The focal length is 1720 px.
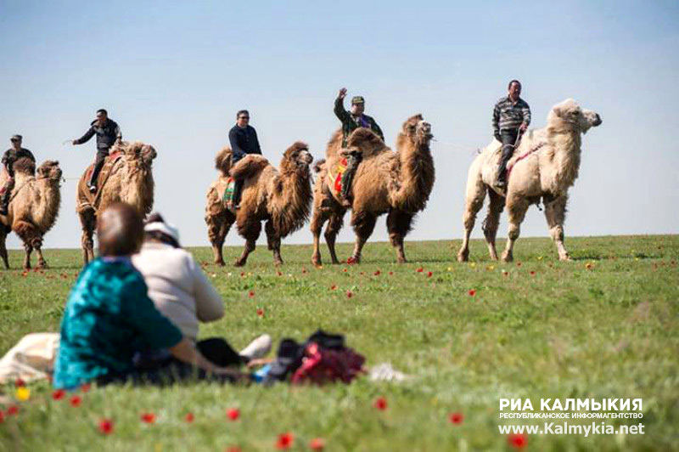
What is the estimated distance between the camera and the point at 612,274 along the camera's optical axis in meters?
27.5

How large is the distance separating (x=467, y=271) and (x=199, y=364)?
62.1ft

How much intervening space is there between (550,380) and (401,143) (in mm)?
27862

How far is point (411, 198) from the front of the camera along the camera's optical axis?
39.2m

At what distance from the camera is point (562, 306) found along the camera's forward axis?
66.1 feet

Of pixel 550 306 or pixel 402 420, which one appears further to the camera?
pixel 550 306

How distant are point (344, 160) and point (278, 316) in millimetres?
21791

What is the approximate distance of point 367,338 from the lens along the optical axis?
664 inches

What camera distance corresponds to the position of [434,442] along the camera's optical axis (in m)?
8.84

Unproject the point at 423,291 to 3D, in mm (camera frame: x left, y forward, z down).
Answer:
(-1197, 24625, 942)

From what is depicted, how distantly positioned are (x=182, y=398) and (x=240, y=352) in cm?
439

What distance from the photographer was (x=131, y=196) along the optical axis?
41031mm

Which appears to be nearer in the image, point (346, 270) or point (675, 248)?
point (346, 270)

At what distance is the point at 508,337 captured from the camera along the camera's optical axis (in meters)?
16.1

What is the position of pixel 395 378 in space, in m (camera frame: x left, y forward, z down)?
(-0.40, 12.36, 1.10)

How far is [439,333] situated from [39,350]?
173 inches

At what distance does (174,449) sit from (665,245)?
42.1 metres

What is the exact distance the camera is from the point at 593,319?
18.1 metres

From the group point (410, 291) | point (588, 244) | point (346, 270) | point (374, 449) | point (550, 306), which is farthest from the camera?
point (588, 244)

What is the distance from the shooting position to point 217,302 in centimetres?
1357

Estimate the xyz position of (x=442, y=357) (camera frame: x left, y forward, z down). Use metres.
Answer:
(-0.86, 14.37, 1.10)

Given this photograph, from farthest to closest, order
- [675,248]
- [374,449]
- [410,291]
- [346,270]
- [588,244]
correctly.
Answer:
[588,244]
[675,248]
[346,270]
[410,291]
[374,449]

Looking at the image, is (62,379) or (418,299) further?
(418,299)
